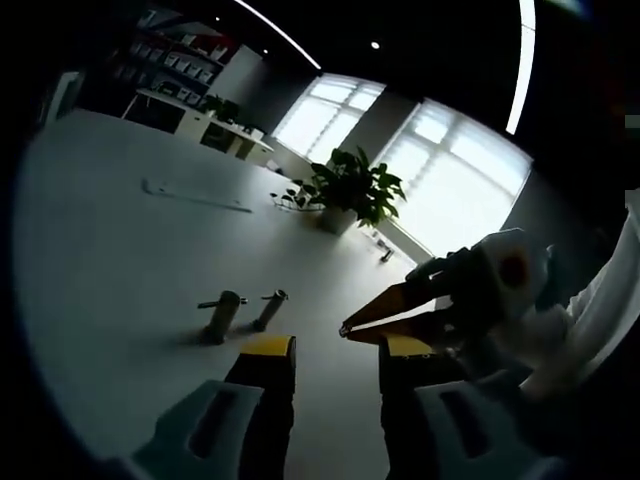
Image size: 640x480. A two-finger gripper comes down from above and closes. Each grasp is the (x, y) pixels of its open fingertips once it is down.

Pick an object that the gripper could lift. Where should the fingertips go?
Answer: [[254, 296], [287, 324]]

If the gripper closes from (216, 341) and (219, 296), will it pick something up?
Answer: Yes

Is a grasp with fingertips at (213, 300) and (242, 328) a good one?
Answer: Yes

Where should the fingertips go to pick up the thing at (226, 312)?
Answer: [[218, 296], [228, 340]]

